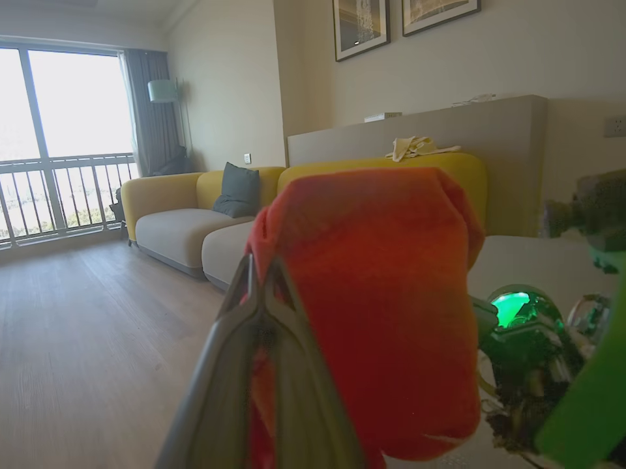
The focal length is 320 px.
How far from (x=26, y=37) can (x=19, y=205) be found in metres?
1.464

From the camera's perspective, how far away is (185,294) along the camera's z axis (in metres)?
1.751

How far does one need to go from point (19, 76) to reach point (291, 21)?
243.1 cm

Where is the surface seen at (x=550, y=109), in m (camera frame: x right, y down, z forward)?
(1.031, -0.546, 1.478)

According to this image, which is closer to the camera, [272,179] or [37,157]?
[272,179]

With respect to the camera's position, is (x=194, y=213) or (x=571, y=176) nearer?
(x=571, y=176)

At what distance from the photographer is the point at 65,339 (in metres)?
1.296

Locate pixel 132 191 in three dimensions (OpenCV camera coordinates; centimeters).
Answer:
(-149.5, -35.2, 247.4)

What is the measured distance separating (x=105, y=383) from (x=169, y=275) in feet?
3.508

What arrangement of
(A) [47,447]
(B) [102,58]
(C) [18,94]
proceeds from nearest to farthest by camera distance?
(A) [47,447] < (C) [18,94] < (B) [102,58]

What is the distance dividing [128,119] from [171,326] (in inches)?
105.25

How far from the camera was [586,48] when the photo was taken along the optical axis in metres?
1.347

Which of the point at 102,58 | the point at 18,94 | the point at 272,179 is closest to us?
the point at 272,179

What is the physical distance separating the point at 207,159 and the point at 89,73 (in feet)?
4.621

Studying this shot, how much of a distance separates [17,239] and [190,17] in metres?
2.619

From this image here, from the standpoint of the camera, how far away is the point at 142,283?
193.6 cm

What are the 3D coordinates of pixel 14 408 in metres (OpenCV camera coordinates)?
(-0.954, 0.566, 0.891)

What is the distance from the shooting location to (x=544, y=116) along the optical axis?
1439 mm

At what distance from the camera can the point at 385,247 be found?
0.406 ft

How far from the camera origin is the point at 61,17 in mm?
2432

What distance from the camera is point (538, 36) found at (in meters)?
1.440

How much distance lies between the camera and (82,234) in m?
2.935

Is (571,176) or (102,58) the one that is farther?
(102,58)
